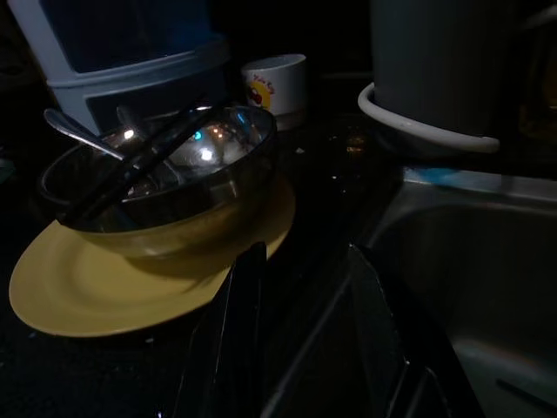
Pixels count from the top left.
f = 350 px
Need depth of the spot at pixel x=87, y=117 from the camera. 39.0 cm
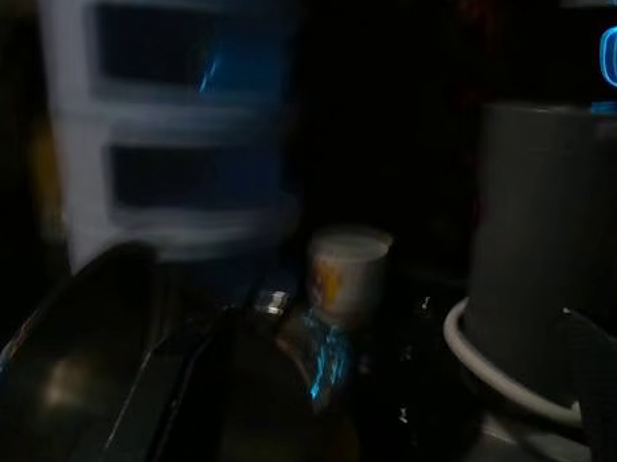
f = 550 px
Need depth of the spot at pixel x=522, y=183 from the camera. 37.1 cm
